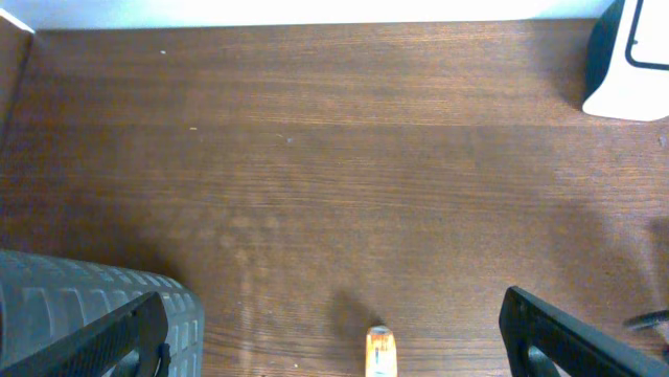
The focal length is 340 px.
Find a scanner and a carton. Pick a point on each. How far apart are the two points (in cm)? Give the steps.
Scanner: at (632, 63), depth ≈ 33.9 cm
Carton: at (381, 352), depth ≈ 30.9 cm
Offset in the image plane ≈ 37.8 cm
Depth offset = 33.9 - 30.9 = 3.0 cm
Distance = √(offset in the image plane² + depth offset²) = √(37.8² + 3.0²) = 37.9 cm
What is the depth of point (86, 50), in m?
0.480
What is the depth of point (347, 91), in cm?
43.0
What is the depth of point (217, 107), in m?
0.440
